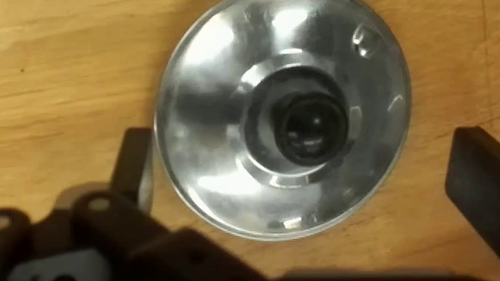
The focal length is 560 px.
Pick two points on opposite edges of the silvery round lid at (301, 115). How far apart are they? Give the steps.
Real span ~ 9.4 cm
Endpoints: (163, 77), (402, 144)
Apparent span = sqrt((402 - 163)**2 + (144 - 77)**2) = 248 px
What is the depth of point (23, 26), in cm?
19.2
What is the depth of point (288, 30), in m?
0.19
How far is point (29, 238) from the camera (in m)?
0.11
